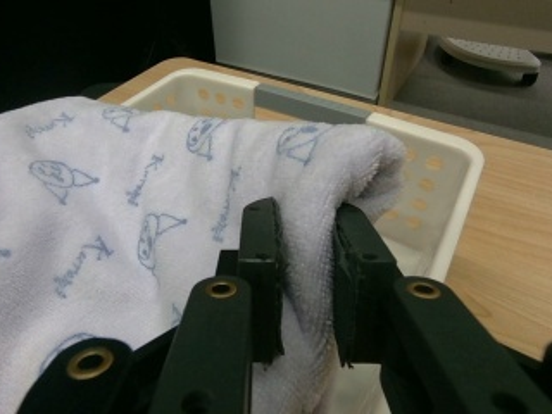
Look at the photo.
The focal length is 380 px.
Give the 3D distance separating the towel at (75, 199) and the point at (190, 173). It comes to 1.9 in.
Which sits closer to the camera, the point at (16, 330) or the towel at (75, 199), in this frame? I'd say the point at (16, 330).
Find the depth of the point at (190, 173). Around 5.6 in.
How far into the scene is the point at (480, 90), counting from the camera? About 58.7 in.
